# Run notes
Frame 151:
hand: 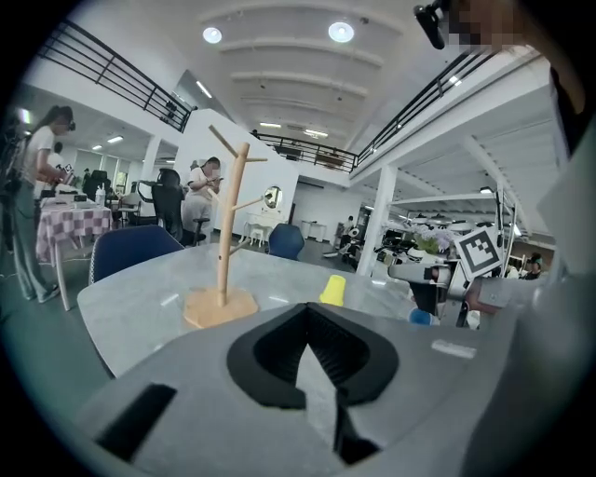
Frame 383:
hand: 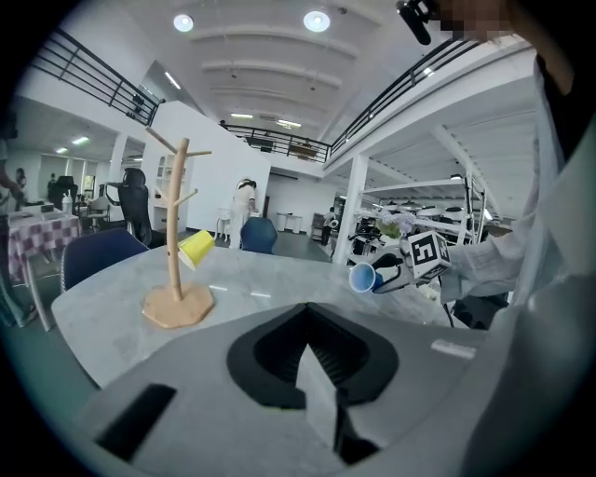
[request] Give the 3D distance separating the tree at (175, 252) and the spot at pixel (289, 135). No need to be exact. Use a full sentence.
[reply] The real-world distance between the tree at (175, 252) and the spot at pixel (289, 135) is approximately 5622 mm.
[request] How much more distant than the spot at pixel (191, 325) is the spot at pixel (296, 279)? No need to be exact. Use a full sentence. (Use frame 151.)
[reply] The spot at pixel (296, 279) is farther from the camera than the spot at pixel (191, 325) by 322 mm.
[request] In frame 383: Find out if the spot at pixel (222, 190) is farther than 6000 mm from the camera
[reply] No.
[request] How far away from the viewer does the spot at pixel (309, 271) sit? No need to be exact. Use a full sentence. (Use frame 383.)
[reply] Relative to the camera, the spot at pixel (309, 271) sits at a depth of 594 mm.
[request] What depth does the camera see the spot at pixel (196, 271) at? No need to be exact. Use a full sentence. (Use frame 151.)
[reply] The spot at pixel (196, 271) is at a depth of 368 mm.
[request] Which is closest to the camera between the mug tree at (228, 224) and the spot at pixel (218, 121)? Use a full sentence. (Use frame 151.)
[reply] Comparing the mug tree at (228, 224) and the spot at pixel (218, 121), the smaller distance from the camera belongs to the mug tree at (228, 224).
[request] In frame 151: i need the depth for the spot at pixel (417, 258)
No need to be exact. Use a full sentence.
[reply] The distance from the camera to the spot at pixel (417, 258) is 1532 mm.
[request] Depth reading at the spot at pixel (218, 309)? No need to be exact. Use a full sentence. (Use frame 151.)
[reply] The distance between the lens and the spot at pixel (218, 309) is 244 mm.
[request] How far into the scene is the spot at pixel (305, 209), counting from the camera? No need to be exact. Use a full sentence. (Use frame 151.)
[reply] Measured from the camera, the spot at pixel (305, 209) is 5582 mm away.
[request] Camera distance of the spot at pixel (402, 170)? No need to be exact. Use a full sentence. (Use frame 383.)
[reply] In camera coordinates, the spot at pixel (402, 170) has a depth of 3174 mm.
